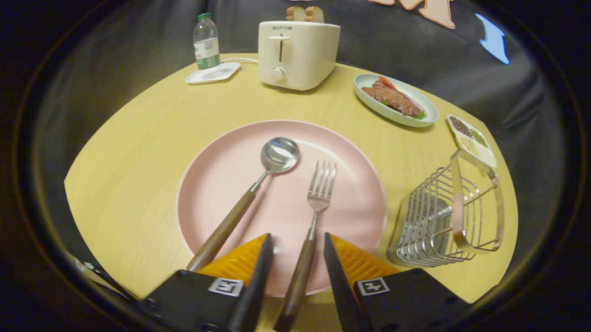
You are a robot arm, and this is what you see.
The camera depth at the spot at (252,262) is 9.7 centimetres.
Seen from the camera, the spot at (361,244) lies at a depth of 14.5 centimetres.
Along the camera's viewing axis, the spot at (161,221) is 16.0 centimetres out.
In camera coordinates, the spot at (381,175) has a depth of 21.7 centimetres.
